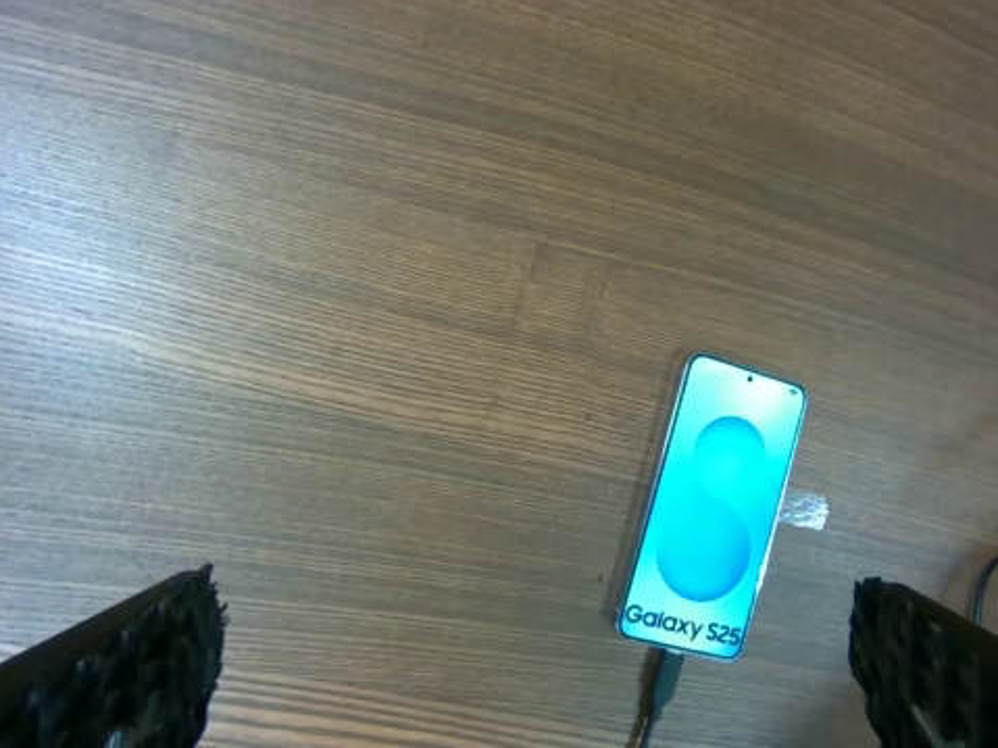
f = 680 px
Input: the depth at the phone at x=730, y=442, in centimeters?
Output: About 34.4 centimeters
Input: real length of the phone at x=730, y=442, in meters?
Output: About 0.146 meters
